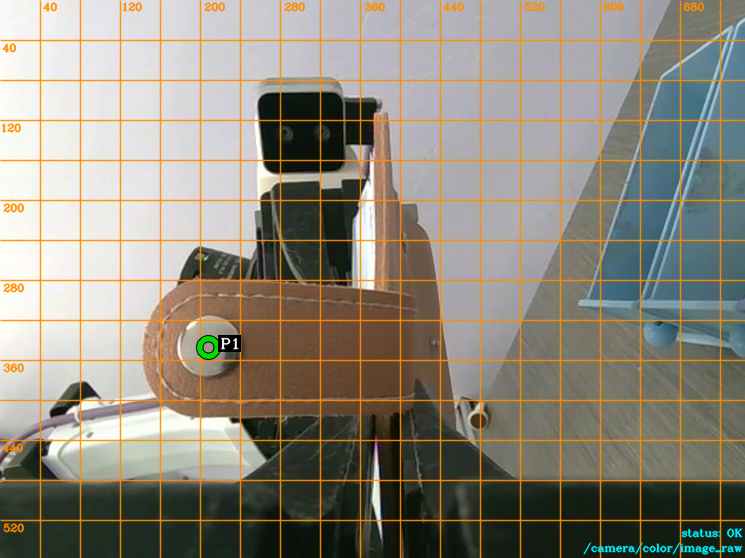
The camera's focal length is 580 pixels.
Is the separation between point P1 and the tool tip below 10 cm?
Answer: yes
